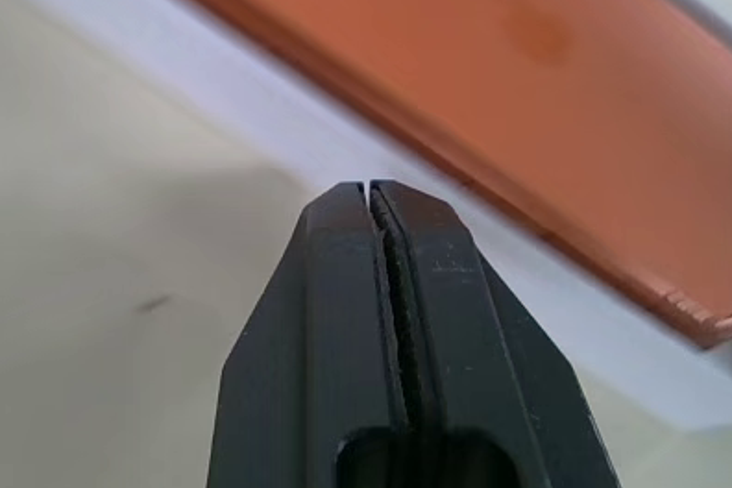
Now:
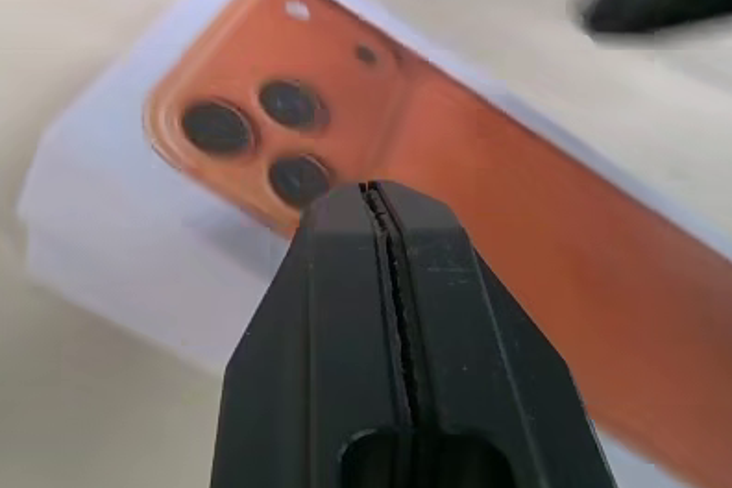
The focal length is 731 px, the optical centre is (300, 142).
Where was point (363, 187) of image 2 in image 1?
on the gripper
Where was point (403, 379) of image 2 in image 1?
on the gripper
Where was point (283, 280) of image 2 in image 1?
on the gripper
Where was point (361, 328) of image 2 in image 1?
on the gripper
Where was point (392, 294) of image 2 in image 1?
on the gripper
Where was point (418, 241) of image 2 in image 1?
on the gripper
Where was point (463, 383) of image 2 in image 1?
on the gripper
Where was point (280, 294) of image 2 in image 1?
on the gripper
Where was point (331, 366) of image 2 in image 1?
on the gripper
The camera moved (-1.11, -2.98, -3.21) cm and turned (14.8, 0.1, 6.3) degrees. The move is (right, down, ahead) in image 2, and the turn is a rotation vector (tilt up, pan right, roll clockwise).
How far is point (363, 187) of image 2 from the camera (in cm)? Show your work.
Match in image 1: it moves with the camera, so can't triangulate
Depth by eye ≈ 9.0 cm
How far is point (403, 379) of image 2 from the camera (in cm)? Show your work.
Match in image 1: it moves with the camera, so can't triangulate
Depth by eye ≈ 6.2 cm
